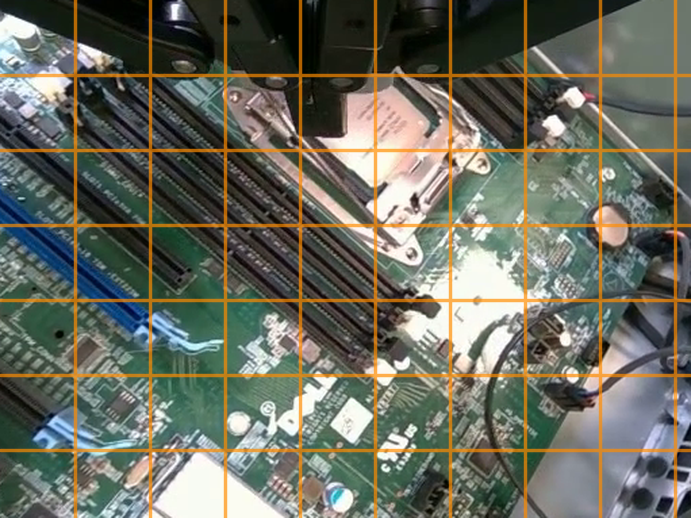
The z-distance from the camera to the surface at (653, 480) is 24.0 centimeters.
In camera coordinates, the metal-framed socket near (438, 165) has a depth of 22.8 centimeters.
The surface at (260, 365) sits 19.4 centimeters from the camera.
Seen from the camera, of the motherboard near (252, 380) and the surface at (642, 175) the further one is the surface at (642, 175).
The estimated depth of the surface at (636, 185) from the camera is 26.2 centimeters.
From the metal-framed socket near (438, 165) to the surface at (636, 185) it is 11.2 centimeters.
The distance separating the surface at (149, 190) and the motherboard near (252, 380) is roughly 7.8 centimeters.
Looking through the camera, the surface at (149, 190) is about 19.3 centimeters away.
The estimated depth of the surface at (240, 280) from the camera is 19.9 centimeters.
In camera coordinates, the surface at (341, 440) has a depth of 19.6 centimeters.
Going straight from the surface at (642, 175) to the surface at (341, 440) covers 20.0 centimeters.
